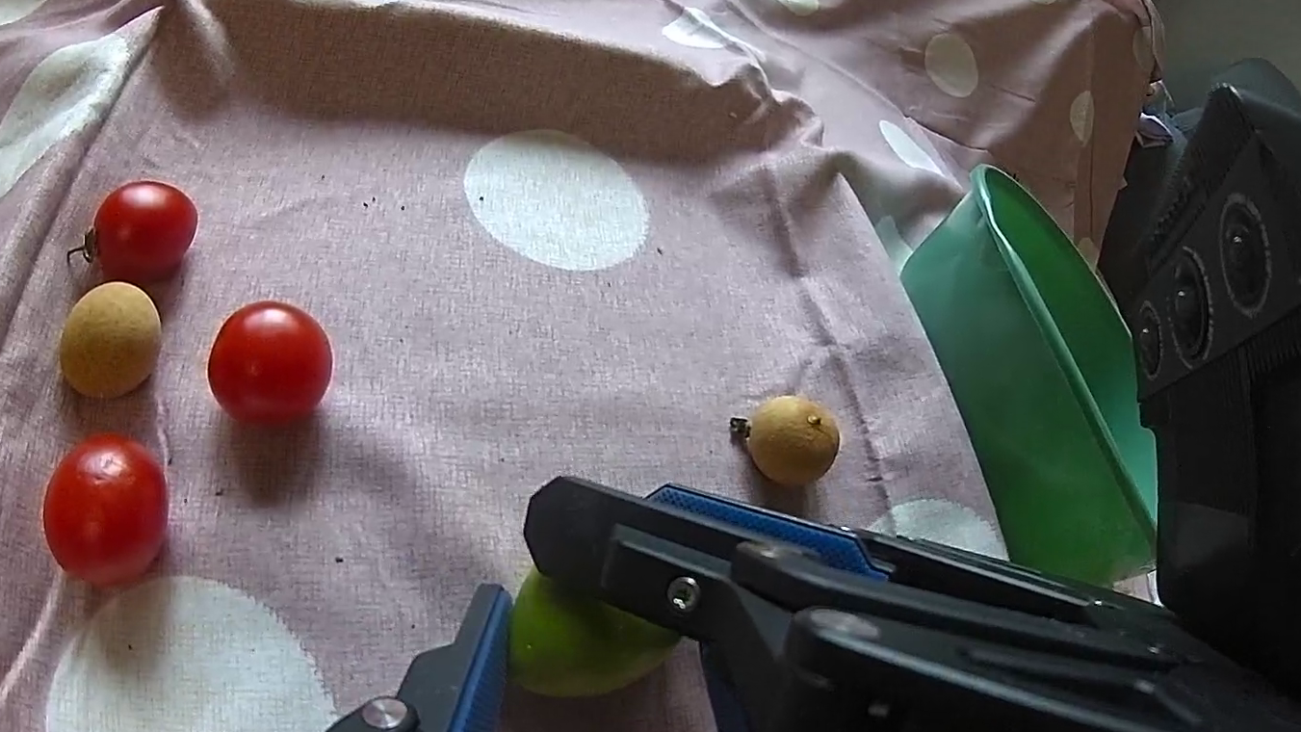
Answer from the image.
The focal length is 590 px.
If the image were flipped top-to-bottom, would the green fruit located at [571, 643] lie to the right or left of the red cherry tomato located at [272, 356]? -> right
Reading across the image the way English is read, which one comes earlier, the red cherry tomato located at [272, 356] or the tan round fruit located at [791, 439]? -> the red cherry tomato
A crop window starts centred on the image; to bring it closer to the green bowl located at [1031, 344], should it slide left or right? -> right
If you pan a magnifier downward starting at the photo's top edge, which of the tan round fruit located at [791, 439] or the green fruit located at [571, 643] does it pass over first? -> the tan round fruit
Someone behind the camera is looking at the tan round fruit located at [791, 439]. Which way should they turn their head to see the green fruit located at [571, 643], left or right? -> left
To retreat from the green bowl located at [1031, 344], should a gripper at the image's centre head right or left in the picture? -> left
